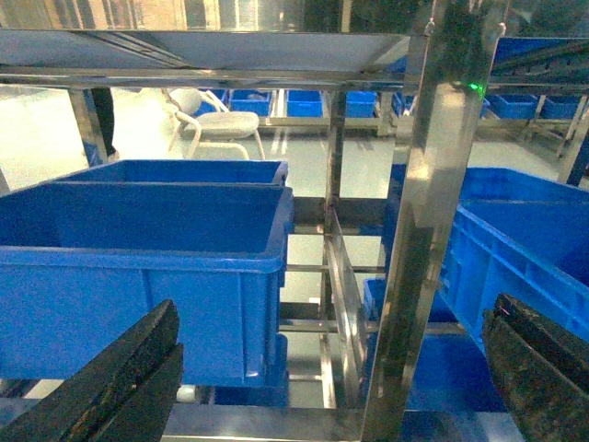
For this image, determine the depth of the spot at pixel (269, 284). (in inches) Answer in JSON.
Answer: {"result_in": 15.3}
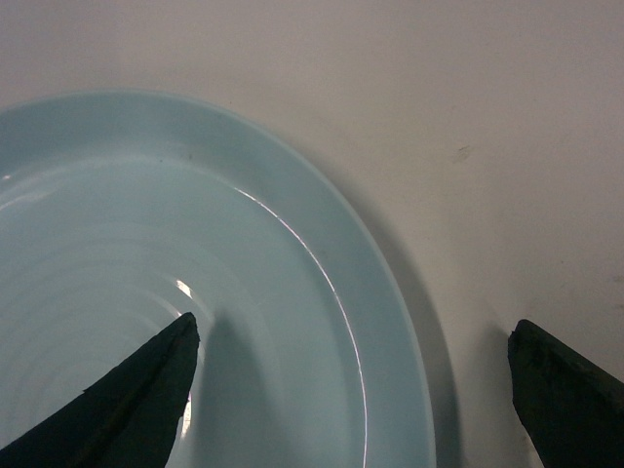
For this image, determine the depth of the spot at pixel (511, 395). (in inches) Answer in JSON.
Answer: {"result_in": 3.8}
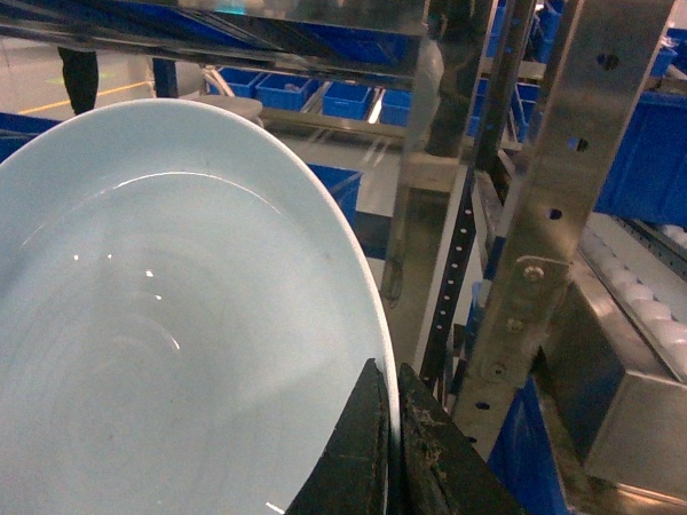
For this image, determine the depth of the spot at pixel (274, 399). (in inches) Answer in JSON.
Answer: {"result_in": 4.6}
